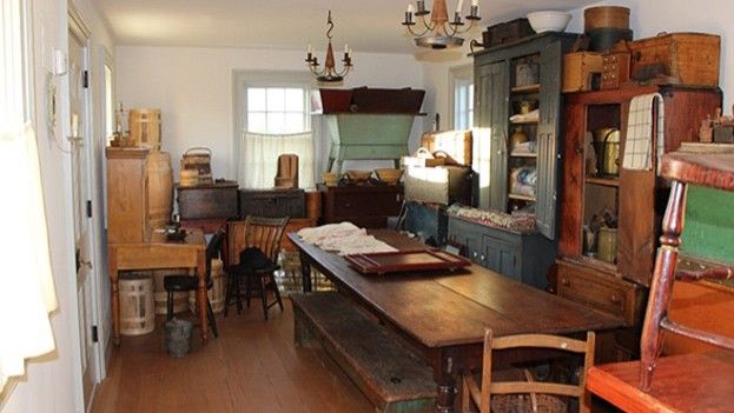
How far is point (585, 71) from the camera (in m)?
4.426
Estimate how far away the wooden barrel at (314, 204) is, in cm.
751.2
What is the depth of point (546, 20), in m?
4.922
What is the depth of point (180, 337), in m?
5.094
